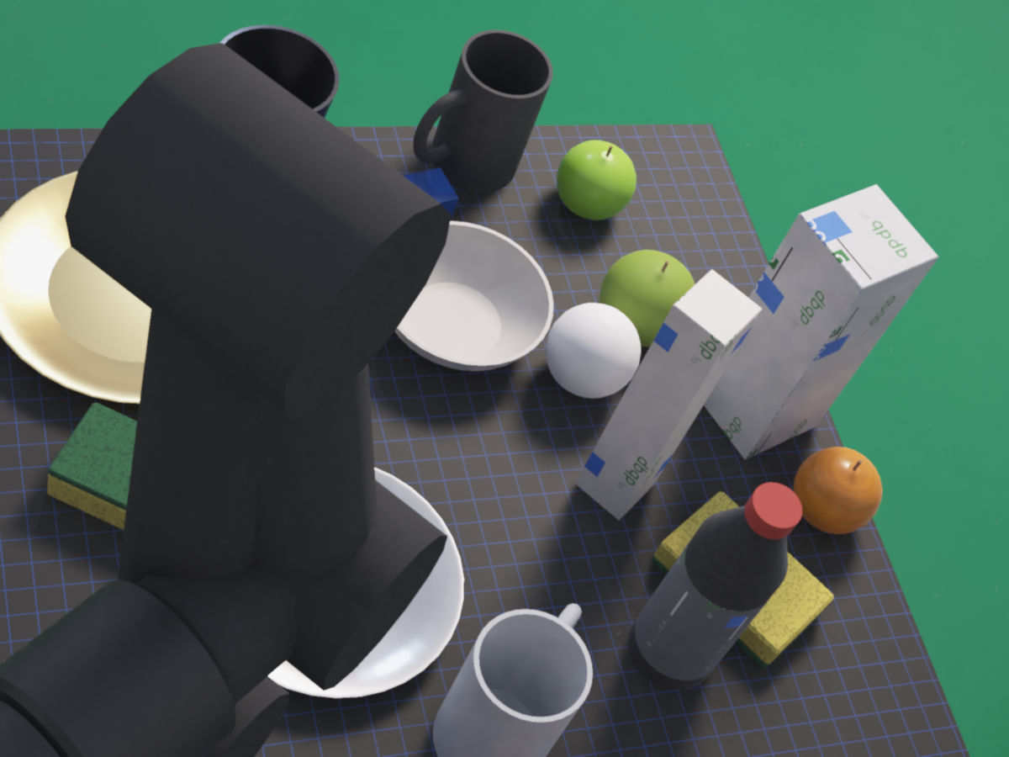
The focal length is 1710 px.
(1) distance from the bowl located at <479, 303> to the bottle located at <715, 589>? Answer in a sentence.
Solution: I get 12.9in.
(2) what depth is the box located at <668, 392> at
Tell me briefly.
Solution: 41.6in from the camera.
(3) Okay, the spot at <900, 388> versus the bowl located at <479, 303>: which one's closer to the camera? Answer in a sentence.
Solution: The nearer one is the bowl located at <479, 303>.
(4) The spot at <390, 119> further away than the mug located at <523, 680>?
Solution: Yes
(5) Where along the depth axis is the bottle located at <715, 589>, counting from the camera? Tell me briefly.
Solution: 39.4in or so.
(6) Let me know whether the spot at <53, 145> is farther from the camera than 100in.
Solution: No
